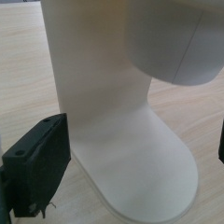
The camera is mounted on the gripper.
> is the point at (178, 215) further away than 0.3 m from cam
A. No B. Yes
A.
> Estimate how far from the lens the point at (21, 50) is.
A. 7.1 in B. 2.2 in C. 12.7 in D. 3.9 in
C.
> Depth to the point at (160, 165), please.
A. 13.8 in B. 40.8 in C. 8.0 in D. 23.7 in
C.
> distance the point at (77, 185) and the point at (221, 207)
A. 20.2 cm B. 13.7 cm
B.
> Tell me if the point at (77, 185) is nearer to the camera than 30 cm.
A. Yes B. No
A.
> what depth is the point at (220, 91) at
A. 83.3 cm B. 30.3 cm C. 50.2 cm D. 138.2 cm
B.
